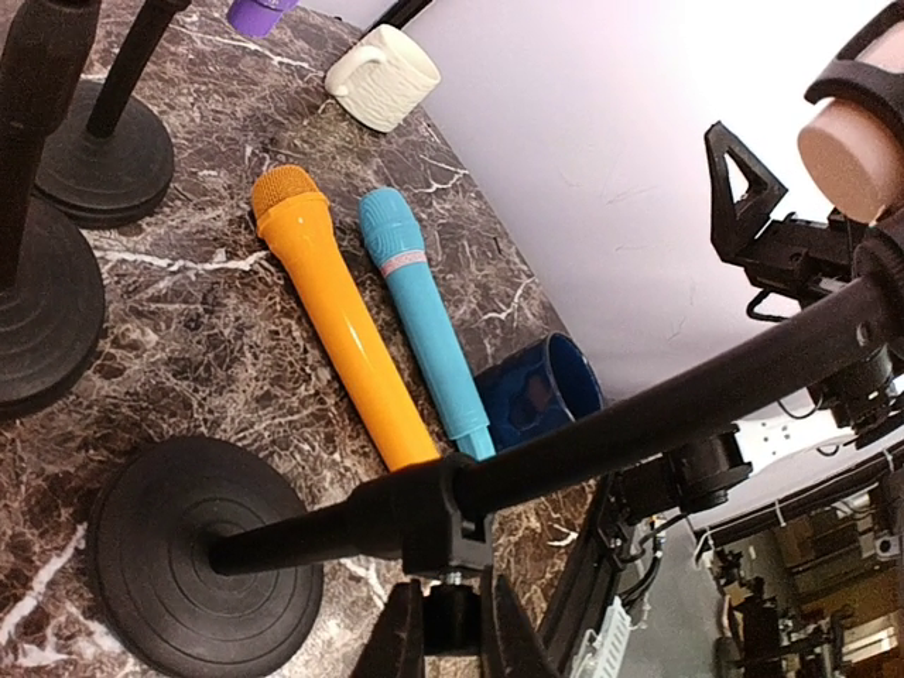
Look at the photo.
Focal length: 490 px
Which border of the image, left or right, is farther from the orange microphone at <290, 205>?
right
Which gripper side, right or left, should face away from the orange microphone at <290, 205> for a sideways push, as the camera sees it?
right
